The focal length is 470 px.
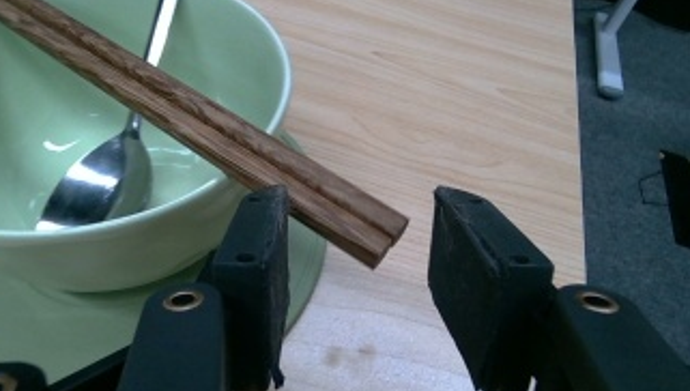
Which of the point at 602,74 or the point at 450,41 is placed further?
the point at 602,74

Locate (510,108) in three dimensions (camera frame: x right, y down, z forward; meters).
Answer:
(0.091, -0.048, 0.264)

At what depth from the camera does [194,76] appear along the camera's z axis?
0.189 m

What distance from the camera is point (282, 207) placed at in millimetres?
90

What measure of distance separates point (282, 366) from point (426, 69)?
0.193 metres

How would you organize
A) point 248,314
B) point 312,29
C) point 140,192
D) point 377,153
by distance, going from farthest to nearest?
point 312,29 → point 377,153 → point 140,192 → point 248,314

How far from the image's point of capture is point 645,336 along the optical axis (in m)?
0.063

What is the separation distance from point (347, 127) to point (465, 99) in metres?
0.074

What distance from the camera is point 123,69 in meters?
0.122

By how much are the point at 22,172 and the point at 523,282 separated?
0.594 feet

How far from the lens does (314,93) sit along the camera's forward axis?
250 mm

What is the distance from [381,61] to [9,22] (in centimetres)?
18.6

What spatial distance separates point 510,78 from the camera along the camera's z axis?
0.283 m

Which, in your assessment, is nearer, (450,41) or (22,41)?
(22,41)

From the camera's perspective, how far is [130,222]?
101 mm

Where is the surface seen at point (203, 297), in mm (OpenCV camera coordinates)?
(-21, 15, 68)

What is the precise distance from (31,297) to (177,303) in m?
0.118

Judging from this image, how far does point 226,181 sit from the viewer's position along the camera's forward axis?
98 millimetres

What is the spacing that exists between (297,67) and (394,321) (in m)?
0.156

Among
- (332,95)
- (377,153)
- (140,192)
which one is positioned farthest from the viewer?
(332,95)

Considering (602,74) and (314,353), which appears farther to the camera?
(602,74)

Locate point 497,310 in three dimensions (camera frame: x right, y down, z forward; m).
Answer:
(0.024, 0.018, 0.074)

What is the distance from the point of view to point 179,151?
20.1cm
